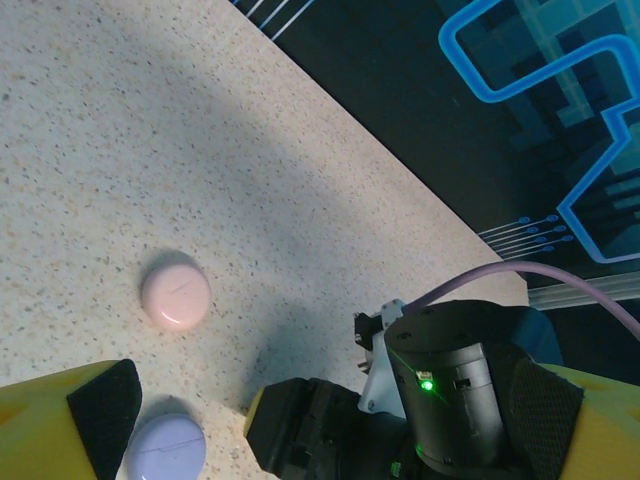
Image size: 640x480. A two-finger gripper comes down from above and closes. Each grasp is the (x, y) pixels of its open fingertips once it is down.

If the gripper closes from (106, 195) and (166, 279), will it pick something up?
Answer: No

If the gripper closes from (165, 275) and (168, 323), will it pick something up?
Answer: No

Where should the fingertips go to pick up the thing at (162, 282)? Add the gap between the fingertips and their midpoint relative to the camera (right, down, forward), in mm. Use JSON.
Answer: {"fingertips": [[156, 253], [188, 343]], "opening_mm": 70, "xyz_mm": [-108, 43, 285]}

